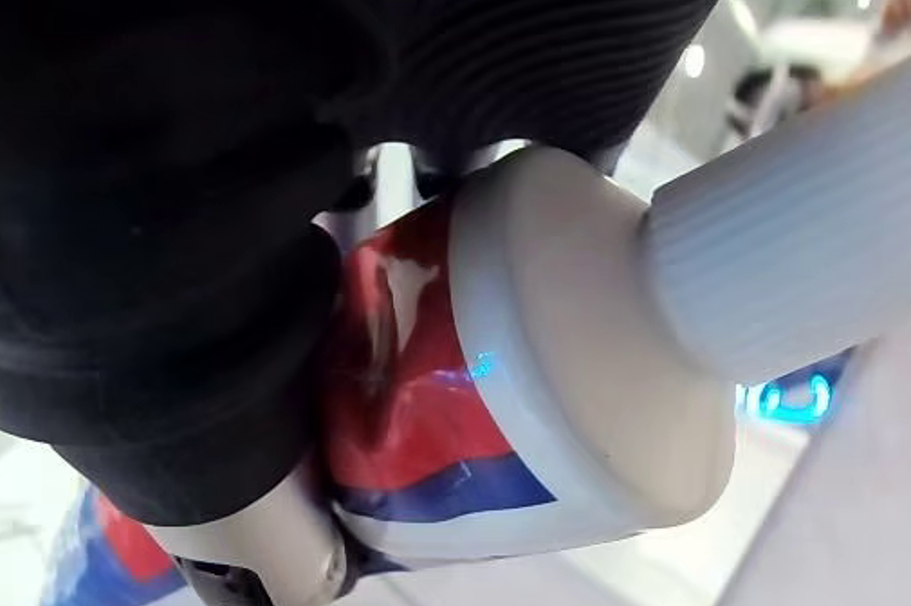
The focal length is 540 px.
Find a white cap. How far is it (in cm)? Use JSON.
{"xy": [868, 211], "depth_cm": 5.8}
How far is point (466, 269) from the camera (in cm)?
6.9
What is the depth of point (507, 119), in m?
0.071
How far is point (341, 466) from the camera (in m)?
0.088
